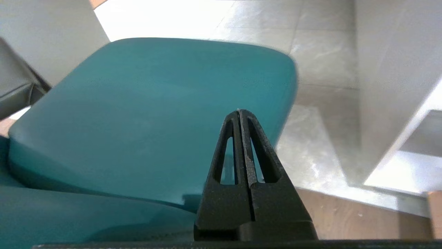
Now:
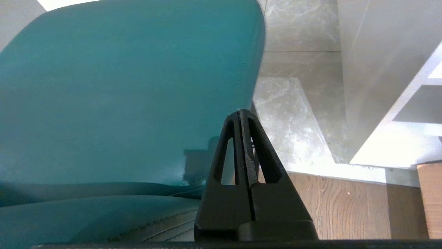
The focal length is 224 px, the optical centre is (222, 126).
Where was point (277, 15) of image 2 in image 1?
[301, 52]
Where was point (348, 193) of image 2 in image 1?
[360, 215]
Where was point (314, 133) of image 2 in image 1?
[330, 157]
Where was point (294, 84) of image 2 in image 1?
[313, 113]
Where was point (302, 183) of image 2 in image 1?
[315, 200]
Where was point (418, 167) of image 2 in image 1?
[430, 194]
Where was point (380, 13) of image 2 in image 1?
[394, 55]
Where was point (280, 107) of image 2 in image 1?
[299, 130]
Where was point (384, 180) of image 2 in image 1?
[395, 207]
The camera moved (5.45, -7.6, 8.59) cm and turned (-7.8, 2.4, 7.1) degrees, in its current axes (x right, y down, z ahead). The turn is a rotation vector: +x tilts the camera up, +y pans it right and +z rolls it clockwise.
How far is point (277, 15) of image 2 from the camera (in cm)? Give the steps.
In image 1: (301, 52)
Lens distortion: small
Without the rotation = (301, 52) rotated by (7.8, -2.4, -7.1) degrees = (283, 8)
Parallax in y = 8 - 15 = -7 px, too small to triangulate
Depth ≈ 119.1 cm
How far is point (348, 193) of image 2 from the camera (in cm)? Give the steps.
In image 1: (360, 215)
Lens distortion: small
Without the rotation = (360, 215) rotated by (7.8, -2.4, -7.1) degrees = (350, 164)
Parallax in y = 164 - 193 = -29 px
Pixels from centre = 164 - 126 = 38 px
Depth = (focal length · move down - pixels from centre · move ahead) / parallax = (224 · (-7.6) - 38 · 8.59) / (-29) = (-1702.4 - 326.42) / (-29) = -2028.82 / (-29) = 70.0 cm
